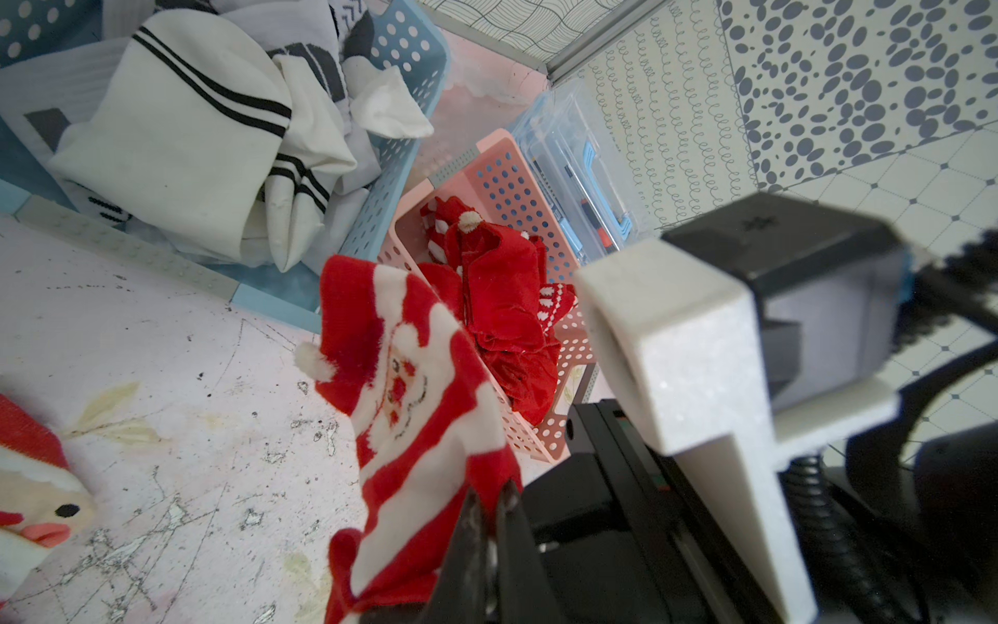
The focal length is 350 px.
**Question:** How far is the pink basket at pixel [494, 185] beyond where the jaws currently end, along the gripper axis? Use cm. Use a full sentence.
**Answer:** To be level with the pink basket at pixel [494, 185], the gripper must still advance 39.2 centimetres.

**Question:** how far is the hand from the blue basket at pixel [393, 50] at the finger tips
Use cm. Use a full sentence.
**Answer:** Measured at the fingertips, my distance to the blue basket at pixel [393, 50] is 39.2 centimetres.

**Question:** Before approaching the pink basket at pixel [494, 185], how far must I move horizontally and vertically to be lined up? Use cm. Use a full sentence.
**Answer:** Aiming the tool tip at the pink basket at pixel [494, 185] without moving forward requires 0.3 centimetres right and 1.4 centimetres up.

